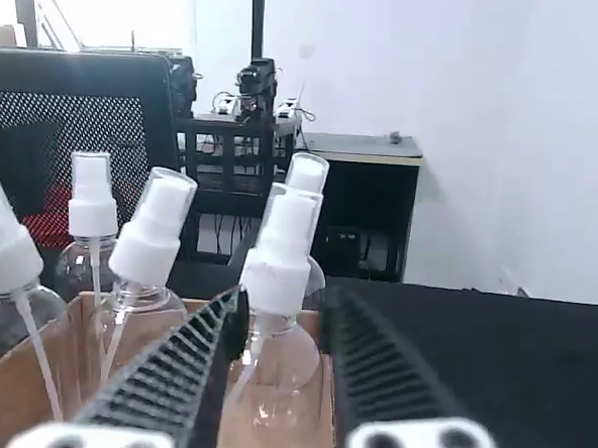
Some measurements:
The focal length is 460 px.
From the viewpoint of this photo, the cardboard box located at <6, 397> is 196 mm away.
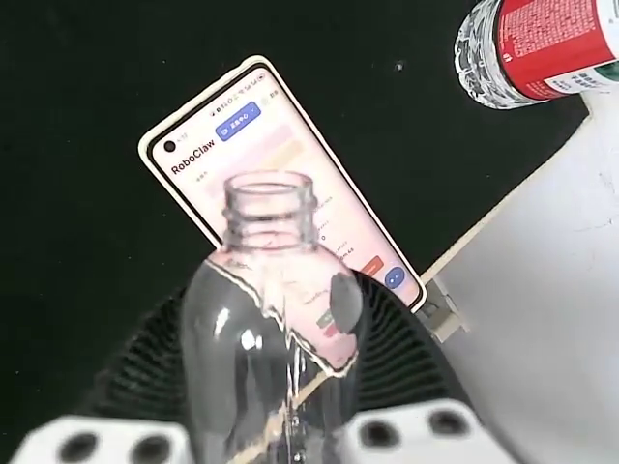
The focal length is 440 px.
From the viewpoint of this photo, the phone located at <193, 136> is 212 mm away.
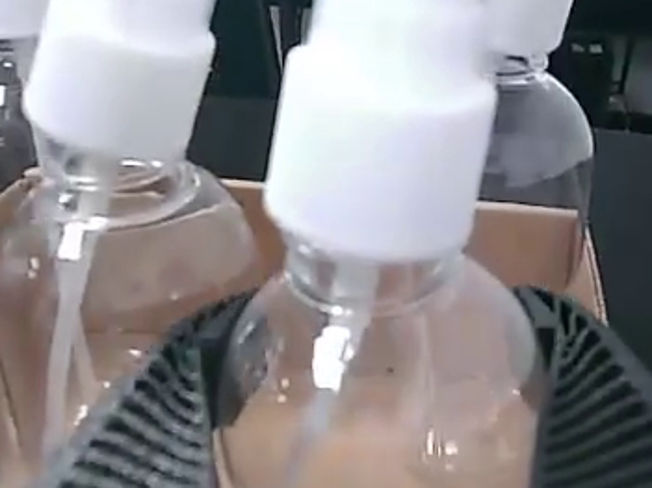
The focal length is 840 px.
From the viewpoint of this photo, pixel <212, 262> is 142 mm away.
